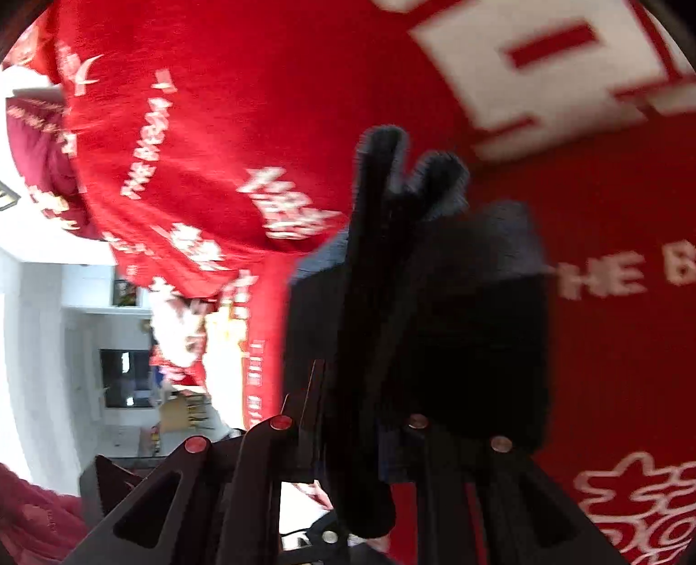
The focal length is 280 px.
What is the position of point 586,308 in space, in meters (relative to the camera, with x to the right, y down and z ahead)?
(0.157, 0.014, 0.135)

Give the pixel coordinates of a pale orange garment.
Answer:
(225, 352)

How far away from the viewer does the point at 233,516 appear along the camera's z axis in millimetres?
39

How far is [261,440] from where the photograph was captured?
6.6 cm

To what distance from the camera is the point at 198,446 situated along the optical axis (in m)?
0.062

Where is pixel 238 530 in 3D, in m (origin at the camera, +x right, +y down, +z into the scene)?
(-0.022, 0.048, 0.036)

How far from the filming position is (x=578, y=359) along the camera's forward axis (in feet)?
0.435

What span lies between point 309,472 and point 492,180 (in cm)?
23.6

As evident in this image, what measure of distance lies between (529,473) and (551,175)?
203mm

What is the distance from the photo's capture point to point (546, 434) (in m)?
0.136

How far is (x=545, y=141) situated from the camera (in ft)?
0.519

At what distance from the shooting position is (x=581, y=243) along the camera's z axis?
0.143m

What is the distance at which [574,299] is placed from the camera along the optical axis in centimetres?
14.3

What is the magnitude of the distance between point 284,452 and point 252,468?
0.049 feet

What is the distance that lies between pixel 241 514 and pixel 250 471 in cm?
1.3
